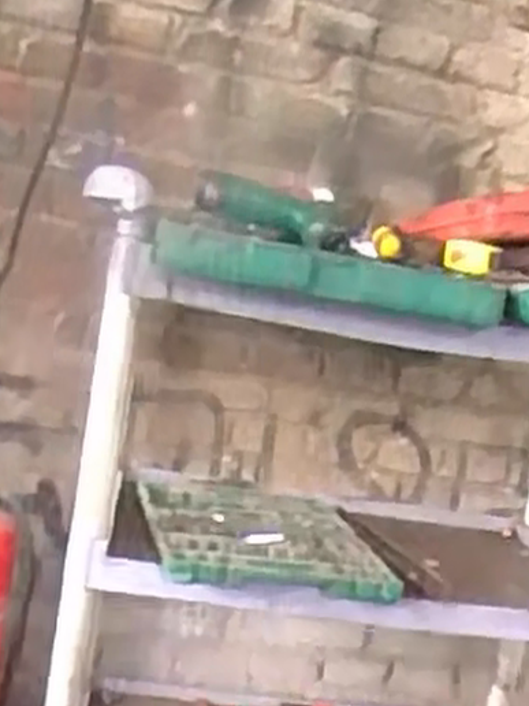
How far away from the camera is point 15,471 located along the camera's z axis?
159.9 centimetres

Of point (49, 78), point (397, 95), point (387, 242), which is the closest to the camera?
point (387, 242)

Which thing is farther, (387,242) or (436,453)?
(436,453)

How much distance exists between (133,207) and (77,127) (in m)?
0.473

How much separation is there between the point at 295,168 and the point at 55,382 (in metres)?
0.462

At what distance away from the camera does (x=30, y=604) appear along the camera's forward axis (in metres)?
1.589

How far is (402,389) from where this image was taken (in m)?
1.721

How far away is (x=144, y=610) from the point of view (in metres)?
1.637

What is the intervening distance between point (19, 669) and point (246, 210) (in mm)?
769

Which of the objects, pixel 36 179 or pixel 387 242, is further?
pixel 36 179

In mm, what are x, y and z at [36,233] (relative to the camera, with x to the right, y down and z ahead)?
(-318, -165, 1529)

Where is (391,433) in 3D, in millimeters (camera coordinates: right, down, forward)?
(204, 129, 1725)

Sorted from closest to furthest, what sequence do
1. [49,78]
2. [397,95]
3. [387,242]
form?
1. [387,242]
2. [49,78]
3. [397,95]

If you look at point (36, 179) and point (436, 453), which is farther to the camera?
point (436, 453)

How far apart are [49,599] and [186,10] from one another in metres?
0.871

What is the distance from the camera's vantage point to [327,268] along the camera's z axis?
1.099 m

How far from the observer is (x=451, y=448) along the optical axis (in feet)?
5.946

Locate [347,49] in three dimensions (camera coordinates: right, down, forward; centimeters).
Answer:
(12.4, -44.8, 163.2)

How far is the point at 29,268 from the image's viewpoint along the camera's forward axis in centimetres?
152.2

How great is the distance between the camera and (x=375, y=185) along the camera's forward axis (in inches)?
62.19

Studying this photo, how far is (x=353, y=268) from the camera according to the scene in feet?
3.655

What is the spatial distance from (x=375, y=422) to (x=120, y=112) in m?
0.608

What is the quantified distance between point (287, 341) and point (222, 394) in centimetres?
13.1
